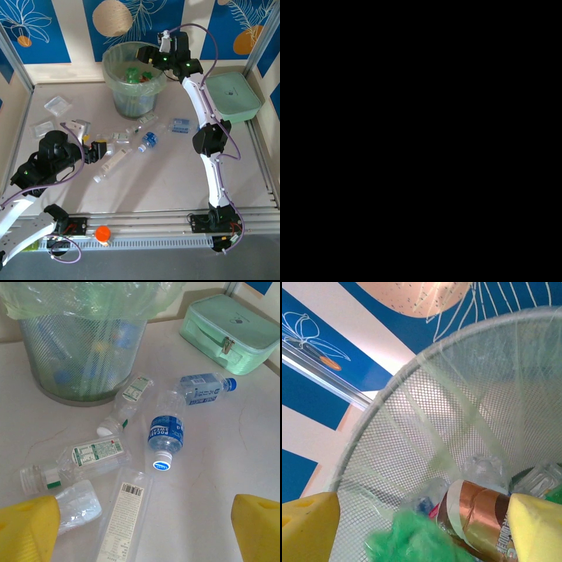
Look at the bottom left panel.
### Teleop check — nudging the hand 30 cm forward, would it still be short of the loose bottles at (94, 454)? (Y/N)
N.

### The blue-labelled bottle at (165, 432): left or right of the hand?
Right.

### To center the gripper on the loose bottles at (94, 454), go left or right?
Left.

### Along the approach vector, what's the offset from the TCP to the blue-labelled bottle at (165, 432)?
Approximately 27.7 cm.

